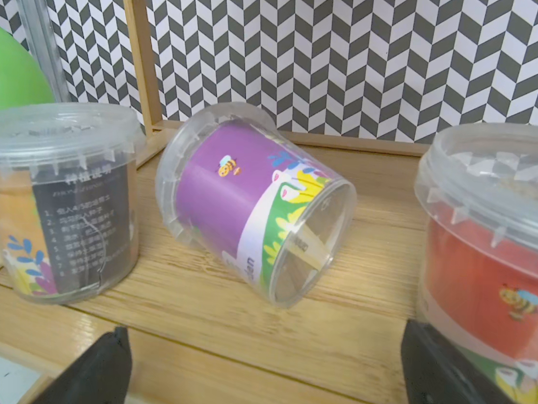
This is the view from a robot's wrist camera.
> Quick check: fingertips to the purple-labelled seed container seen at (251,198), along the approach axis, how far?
4.3 cm
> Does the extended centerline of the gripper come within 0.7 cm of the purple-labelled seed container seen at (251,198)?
no
